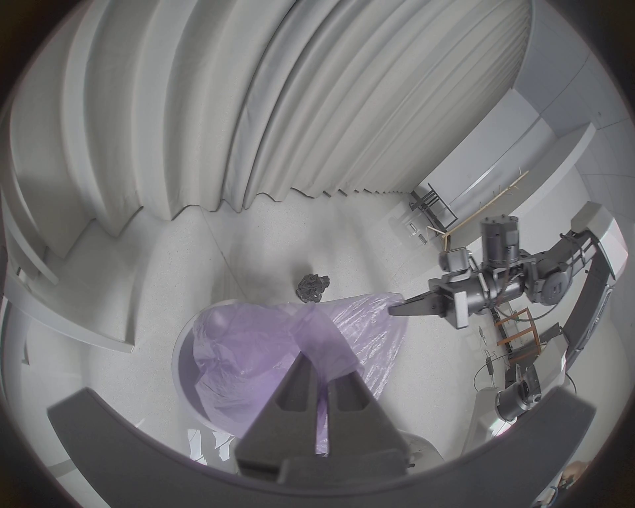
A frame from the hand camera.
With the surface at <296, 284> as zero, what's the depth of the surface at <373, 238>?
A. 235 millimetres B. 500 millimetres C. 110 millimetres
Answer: B
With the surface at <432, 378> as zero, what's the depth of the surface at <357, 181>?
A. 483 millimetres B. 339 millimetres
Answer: A
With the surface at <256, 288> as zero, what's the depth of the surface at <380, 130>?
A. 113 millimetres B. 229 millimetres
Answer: B
